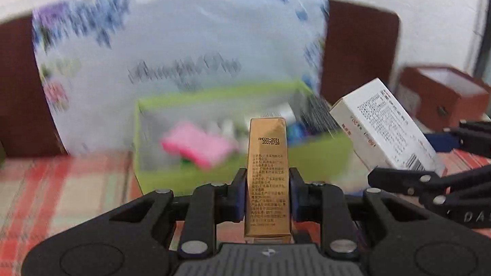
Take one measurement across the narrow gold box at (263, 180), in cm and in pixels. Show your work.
Actual size ≈ 2.1 cm
Edges: (247, 181), (289, 179)
Apparent size = √((289 − 247)² + (181 − 179)²) = 42 px
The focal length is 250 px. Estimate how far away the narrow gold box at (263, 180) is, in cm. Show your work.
Distance from the camera = focal length × actual size / apparent size = 250 × 2.1 / 42 = 12.5 cm
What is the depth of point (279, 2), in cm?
37.2
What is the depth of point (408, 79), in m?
0.552
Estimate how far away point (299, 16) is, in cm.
39.5
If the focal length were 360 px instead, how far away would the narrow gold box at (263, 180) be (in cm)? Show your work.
Distance from the camera = focal length × actual size / apparent size = 360 × 2.1 / 42 = 18.0 cm
